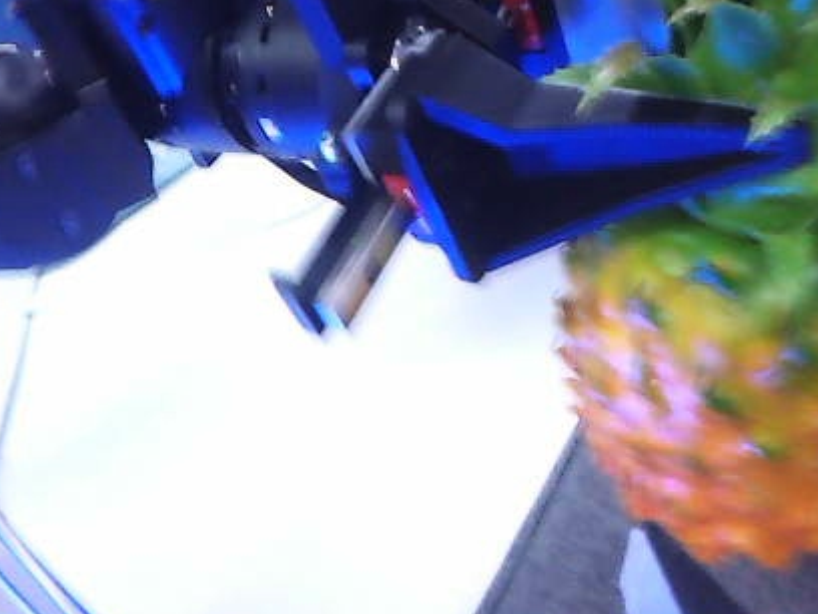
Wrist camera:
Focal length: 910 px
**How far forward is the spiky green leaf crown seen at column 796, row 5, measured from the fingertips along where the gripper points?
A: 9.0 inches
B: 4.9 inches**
B

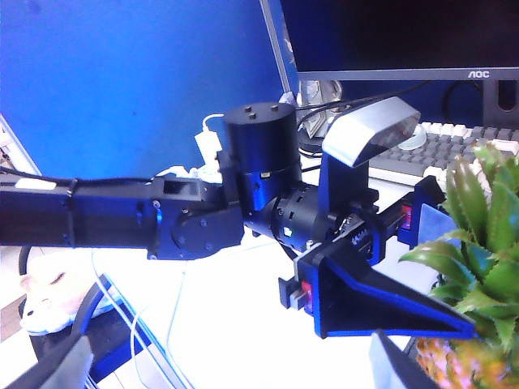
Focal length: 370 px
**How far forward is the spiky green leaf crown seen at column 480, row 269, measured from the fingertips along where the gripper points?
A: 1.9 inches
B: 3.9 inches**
B

